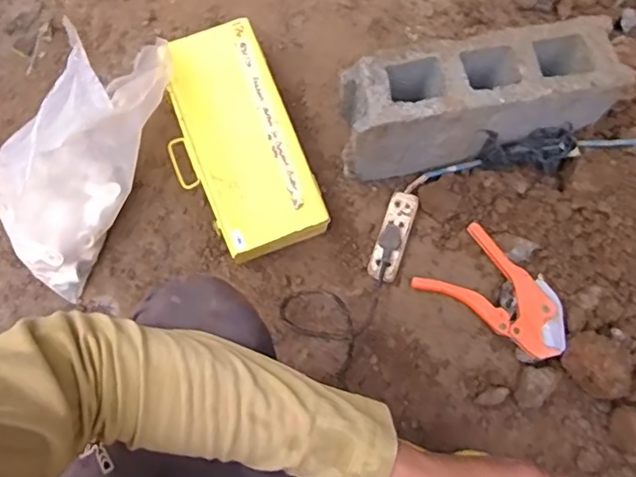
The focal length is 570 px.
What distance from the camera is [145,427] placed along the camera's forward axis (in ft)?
1.204

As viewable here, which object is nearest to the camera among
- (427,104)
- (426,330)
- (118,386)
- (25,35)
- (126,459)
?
(118,386)

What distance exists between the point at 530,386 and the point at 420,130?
397 millimetres

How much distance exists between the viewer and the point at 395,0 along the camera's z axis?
1.051 meters

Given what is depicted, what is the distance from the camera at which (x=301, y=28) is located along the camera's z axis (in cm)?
103.0

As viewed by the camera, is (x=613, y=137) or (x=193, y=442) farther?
(x=613, y=137)

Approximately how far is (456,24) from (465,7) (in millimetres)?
33

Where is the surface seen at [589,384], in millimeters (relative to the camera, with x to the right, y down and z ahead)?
(373, 201, 798)

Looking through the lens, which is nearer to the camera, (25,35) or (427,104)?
(427,104)

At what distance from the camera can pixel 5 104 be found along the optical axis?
1.008 meters

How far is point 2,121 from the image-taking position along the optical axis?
991 millimetres

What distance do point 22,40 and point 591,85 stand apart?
0.954m

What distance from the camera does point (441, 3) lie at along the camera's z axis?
106.7 centimetres

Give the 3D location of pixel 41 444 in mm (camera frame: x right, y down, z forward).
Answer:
(-154, 114, 308)

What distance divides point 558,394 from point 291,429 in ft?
2.018

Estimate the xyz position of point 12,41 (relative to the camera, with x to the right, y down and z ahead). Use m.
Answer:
(-0.562, -0.361, 1.033)

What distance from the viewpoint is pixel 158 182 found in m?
0.948

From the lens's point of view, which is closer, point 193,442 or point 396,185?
point 193,442

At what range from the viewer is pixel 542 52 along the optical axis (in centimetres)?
86.6

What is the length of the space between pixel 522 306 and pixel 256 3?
69.5 cm

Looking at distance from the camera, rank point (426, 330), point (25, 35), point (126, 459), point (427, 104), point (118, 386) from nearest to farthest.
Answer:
point (118, 386), point (126, 459), point (427, 104), point (426, 330), point (25, 35)

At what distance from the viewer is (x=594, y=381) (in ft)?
2.590

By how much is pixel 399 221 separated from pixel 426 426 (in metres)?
0.311
